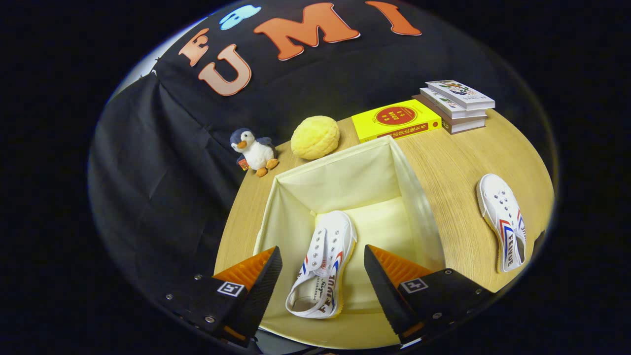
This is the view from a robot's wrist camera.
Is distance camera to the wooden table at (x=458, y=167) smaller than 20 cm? No
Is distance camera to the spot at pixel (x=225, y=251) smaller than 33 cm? No
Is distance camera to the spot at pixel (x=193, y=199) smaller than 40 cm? No
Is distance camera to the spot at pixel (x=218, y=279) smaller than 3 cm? No
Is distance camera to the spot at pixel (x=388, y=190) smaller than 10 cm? No
